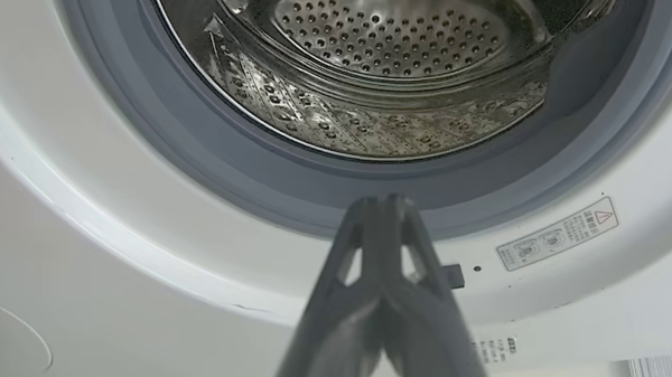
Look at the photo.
What distance separates the surface at (632, 163) from the camera? A rough figure will do. Reply in plain English. The range from the camera to the surface at (632, 163) is 317 millimetres.
Find the distance between the surface at (325, 167) and the surface at (7, 25). A rough figure will do. Reply in plain English. Between the surface at (325, 167) and the surface at (7, 25), the distance is 213 millimetres.
Find which of the surface at (7, 25) and the surface at (138, 349) lies farther from the camera. Reply in plain English. Of the surface at (7, 25) and the surface at (138, 349), the more remote from the camera is the surface at (138, 349).
Work out how far the surface at (325, 167) is from the camera's viewpoint. A rough figure will do. Reply in plain English. The surface at (325, 167) lies at roughly 414 millimetres from the camera.
Where along the depth axis is the surface at (531, 343), counting from the camera? A rough figure will do. Reply in plain English. The z-distance from the camera to the surface at (531, 343) is 396 millimetres.
